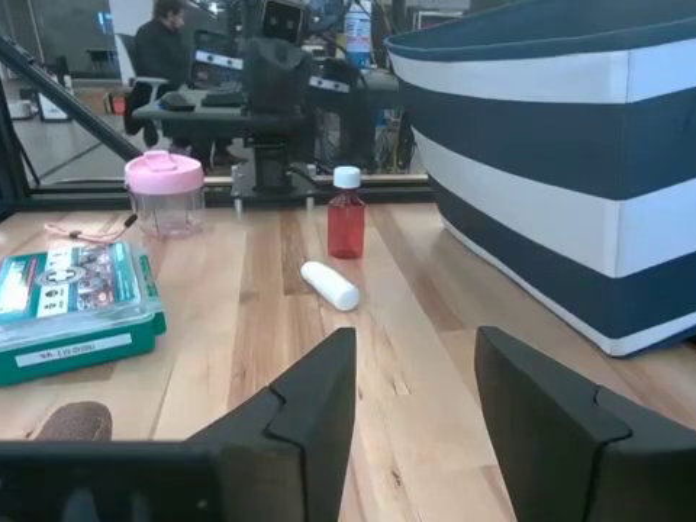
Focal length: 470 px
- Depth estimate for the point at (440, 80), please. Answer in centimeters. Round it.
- 40 centimeters, roughly.
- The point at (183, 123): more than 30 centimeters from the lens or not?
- Yep.
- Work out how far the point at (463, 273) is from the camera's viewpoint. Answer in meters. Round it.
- The depth is 0.54 meters.
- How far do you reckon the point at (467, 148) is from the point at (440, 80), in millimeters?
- The distance is about 64 millimeters.
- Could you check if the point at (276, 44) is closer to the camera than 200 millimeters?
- Nope.
